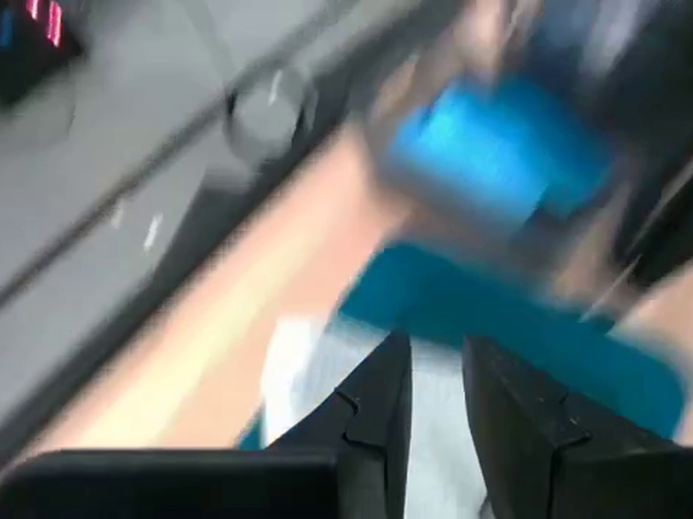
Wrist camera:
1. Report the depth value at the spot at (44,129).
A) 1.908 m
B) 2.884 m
A
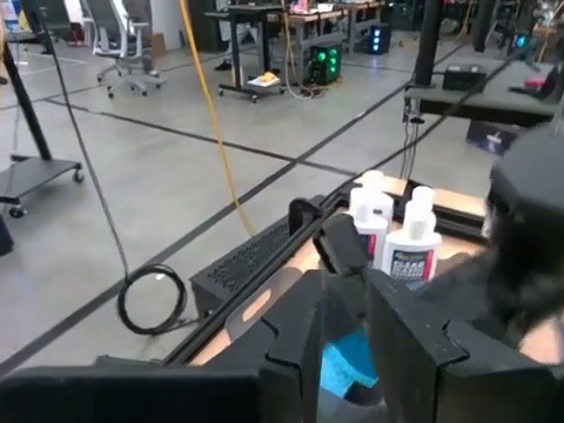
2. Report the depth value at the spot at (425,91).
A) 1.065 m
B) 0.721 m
A
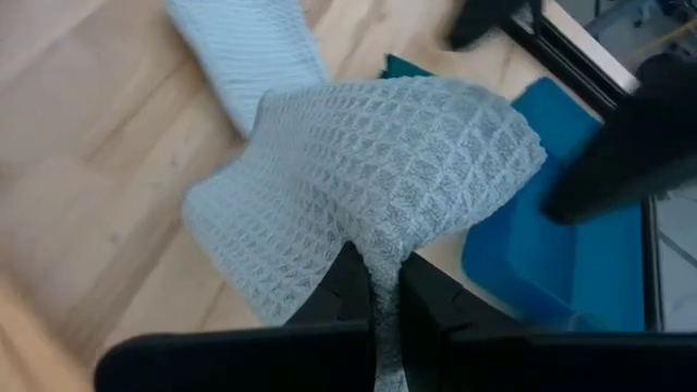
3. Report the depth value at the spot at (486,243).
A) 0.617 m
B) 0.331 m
B
